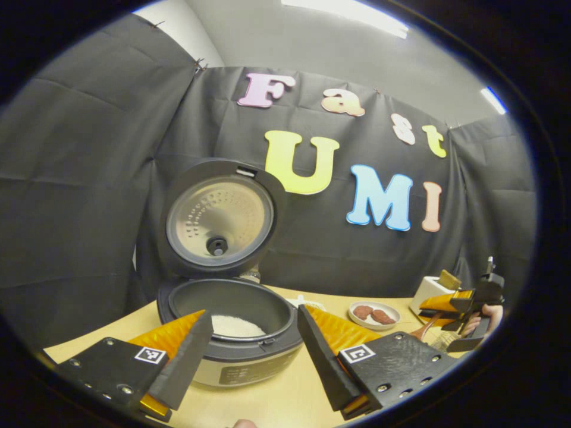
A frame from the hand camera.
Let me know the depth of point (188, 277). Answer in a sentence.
I'd estimate 34.0 centimeters.
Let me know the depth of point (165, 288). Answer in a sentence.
I'd estimate 26.3 centimeters.
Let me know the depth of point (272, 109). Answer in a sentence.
I'd estimate 89.6 centimeters.
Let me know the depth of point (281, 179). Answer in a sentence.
I'd estimate 84.5 centimeters.
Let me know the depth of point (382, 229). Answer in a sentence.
I'd estimate 88.8 centimeters.
